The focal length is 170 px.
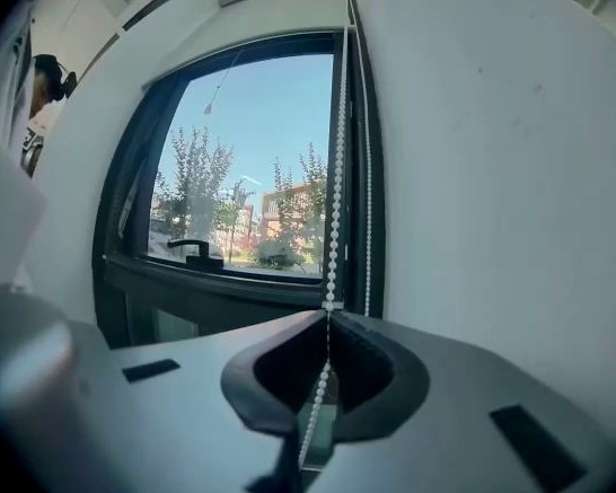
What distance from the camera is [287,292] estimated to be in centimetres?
26.1

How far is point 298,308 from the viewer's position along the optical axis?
26.0cm

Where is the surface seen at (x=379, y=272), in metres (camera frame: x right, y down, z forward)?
(0.088, 0.034, 0.200)

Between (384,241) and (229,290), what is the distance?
0.826 feet

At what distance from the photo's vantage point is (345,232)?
24.8cm

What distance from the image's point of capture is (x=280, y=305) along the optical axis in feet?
0.875

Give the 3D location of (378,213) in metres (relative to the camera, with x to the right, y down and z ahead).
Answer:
(0.090, -0.041, 0.202)

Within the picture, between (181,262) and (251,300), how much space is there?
28.8 centimetres

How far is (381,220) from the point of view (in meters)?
0.201

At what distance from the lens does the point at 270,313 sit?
0.272 m

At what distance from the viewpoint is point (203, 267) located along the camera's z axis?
399 mm

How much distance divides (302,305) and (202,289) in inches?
7.53

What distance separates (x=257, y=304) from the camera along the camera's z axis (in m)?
0.275

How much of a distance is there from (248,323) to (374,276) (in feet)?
0.718

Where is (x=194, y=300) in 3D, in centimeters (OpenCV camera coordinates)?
(-21.8, 10.6, 30.0)

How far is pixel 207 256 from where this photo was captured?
408 millimetres
